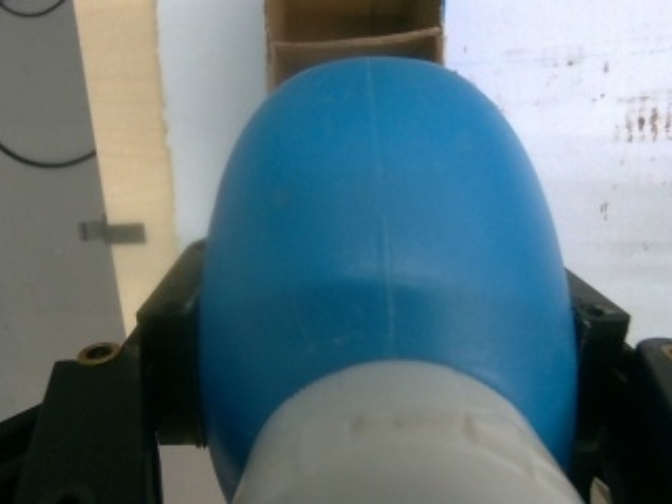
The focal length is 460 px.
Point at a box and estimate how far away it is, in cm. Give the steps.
Pixel: (309, 47)
Edges: (267, 44), (442, 44)
Size in the image = 442 - 267 = 175 px
Real size: about 9.8 cm
Depth = focal length * real size / size in the image = 460 * 9.8 / 175 = 25.8 cm
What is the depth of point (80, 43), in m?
0.43
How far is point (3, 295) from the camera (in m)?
1.21
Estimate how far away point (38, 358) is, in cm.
125.0
